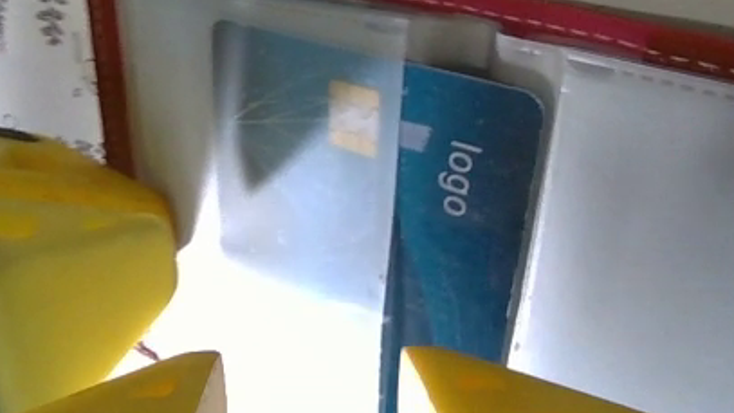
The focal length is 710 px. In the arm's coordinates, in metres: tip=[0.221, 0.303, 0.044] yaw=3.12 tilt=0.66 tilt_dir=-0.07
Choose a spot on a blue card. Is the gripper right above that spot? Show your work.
Blue card: at (466, 206)
Going straight down, the gripper lands at: (414, 282)
Offset right in the picture ≈ 0.008 m
Offset up in the picture ≈ 0.016 m
Picture right, in the arm's axes = (cos(yaw), sin(yaw)) = (cos(3.12), sin(3.12)) = (-1.000, 0.022)
Picture up, in the arm's axes = (-sin(yaw), cos(yaw)) = (-0.022, -1.000)
Move = offset right * picture right + offset up * picture up = 0.008 * (-1.000, 0.022) + 0.016 * (-0.022, -1.000) = (-0.008, -0.016) m
Goal = tip + move = (0.221, 0.303) + (-0.008, -0.016) = (0.213, 0.287) m
Length of the move = sqrt((-0.008)^2 + (-0.016)^2) = 0.018 m
Lined up (within 0.02 m)? 0.018 < 0.02, so yes
